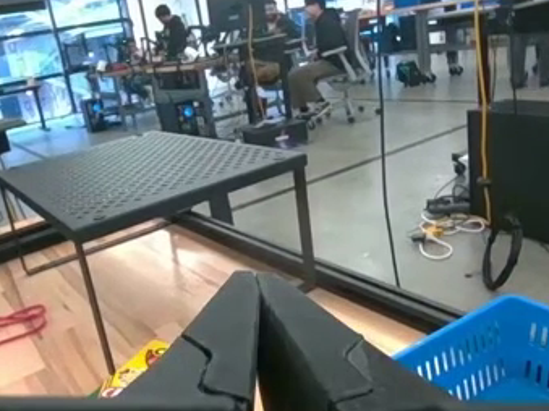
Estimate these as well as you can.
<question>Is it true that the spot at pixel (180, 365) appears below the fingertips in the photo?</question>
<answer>Yes.</answer>
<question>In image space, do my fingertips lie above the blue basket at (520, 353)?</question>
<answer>Yes.</answer>
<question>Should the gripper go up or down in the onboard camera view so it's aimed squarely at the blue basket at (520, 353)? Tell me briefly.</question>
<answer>I'd say down.</answer>
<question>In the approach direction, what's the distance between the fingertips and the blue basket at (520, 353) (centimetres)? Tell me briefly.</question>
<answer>Something like 18.7 cm.</answer>
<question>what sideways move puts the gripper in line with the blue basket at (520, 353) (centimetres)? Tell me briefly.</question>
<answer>I'd say 19.0 cm right.</answer>
